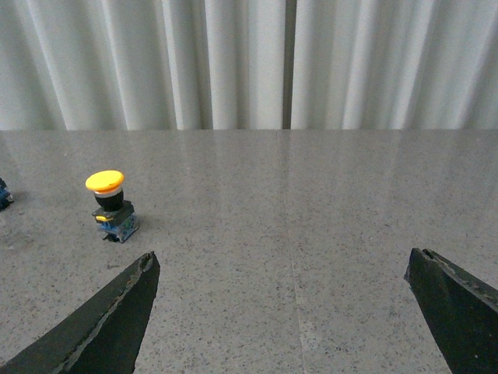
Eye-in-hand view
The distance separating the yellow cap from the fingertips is 28 cm.
